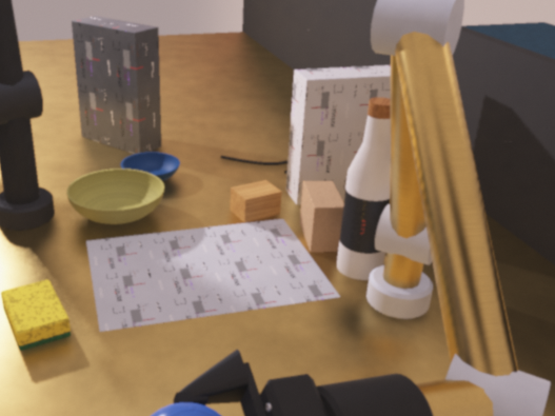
Input: how far is the bowl at 153,163 from the sponge at 35,314 in real life
No need to be exact.
Output: 47cm.
Input: Compute the depth of the spot at 374,387 in camera coordinates. No need to be exact.
Output: 41cm.
Input: Could you work out the distance between the bottle at 367,196 and the box at 118,82? No need to be exact.
Output: 56cm.
Input: Please report the distance between the lens and the bowl at 153,163. No need to be exact.
Output: 111cm.
